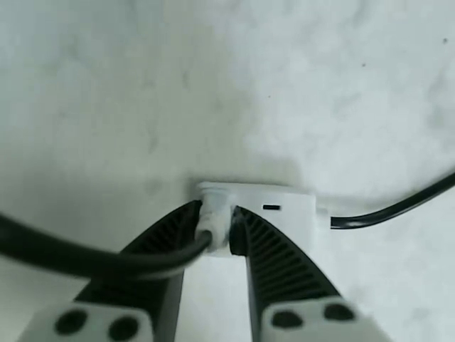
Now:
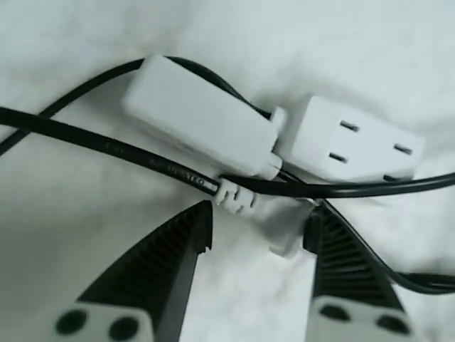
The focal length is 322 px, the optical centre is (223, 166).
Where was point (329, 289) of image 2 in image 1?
on the gripper
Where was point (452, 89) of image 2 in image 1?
out of view
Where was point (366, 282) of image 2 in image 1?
on the gripper
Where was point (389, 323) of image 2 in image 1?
on the gripper
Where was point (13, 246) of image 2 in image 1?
out of view
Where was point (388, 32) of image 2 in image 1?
out of view
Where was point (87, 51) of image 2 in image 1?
out of view
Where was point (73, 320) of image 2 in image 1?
on the gripper
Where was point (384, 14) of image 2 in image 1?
out of view
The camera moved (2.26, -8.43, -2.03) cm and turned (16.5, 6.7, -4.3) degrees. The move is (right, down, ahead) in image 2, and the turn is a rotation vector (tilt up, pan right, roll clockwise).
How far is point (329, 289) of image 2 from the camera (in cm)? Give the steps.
Match in image 1: it moves with the camera, so can't triangulate
Estimated depth: about 8.4 cm
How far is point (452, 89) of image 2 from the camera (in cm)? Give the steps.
Match in image 1: out of view, so can't triangulate
Estimated depth: about 14.0 cm
